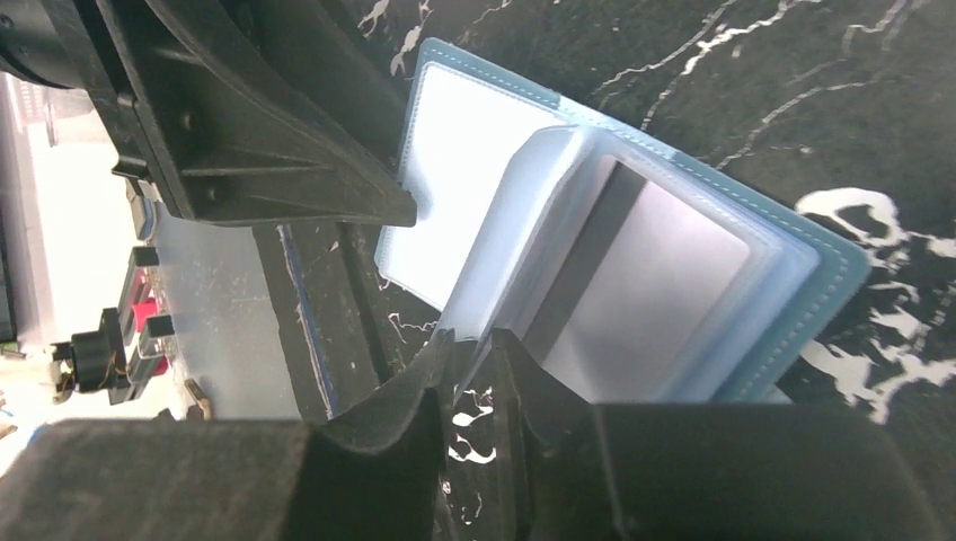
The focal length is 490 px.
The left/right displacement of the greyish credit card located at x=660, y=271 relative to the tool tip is 5.8 cm to the right.
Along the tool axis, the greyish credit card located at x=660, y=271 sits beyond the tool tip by 1.5 cm.
